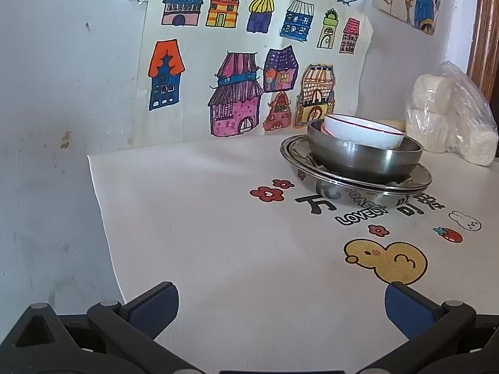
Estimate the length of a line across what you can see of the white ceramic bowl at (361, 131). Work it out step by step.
Actual span ≈ 8.0 cm
Edge pixels: (322, 122), (401, 141)
Span in pixels = sqrt((401 - 322)^2 + (141 - 122)^2) = 81 px
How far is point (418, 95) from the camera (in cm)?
50.8
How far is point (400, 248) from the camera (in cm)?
24.4
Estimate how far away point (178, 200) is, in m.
0.26
